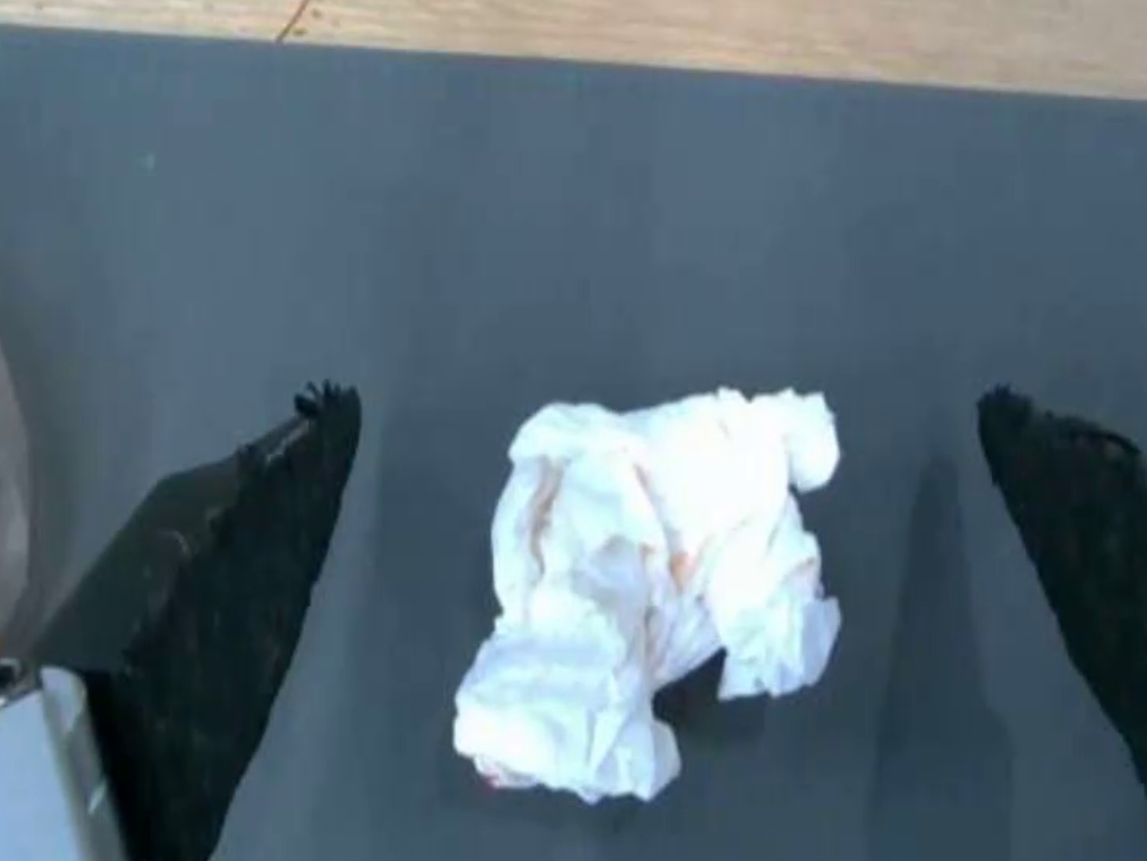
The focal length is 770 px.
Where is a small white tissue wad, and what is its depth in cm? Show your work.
Position in the image: (651, 545)
Edge pixels: (497, 595), (825, 595)
Size in the image = 825 - 497 = 328 px
Physical size ≈ 4.4 cm
Distance = focal length * physical size / size in the image = 770 * 4.4 / 328 = 10.3 cm
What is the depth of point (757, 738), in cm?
11.4
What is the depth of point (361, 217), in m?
0.140
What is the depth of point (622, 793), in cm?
11.1
